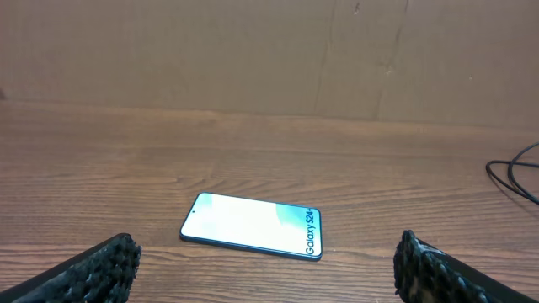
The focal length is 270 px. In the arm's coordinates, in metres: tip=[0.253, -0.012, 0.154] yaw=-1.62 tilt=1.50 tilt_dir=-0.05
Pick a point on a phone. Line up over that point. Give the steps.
Phone: pixel (232, 222)
Spot straight below the gripper: below the picture
Offset right in the picture ≈ -0.028 m
Offset up in the picture ≈ 0.169 m
Picture right, in the arm's axes = (cos(yaw), sin(yaw)) = (cos(-1.62), sin(-1.62)) = (-0.049, -0.999)
Picture up, in the arm's axes = (-sin(yaw), cos(yaw)) = (0.999, -0.049)
Move = offset right × picture right + offset up × picture up = -0.028 × (-0.049, -0.999) + 0.169 × (0.999, -0.049) = (0.170, 0.020) m
Goal = tip + move = (0.253, -0.012) + (0.170, 0.020) = (0.423, 0.008) m
Length of the move = √(0.170² + 0.020²) = 0.171 m
Lined up before moving (within 0.02 m)? 0.171 ≥ 0.02, so no
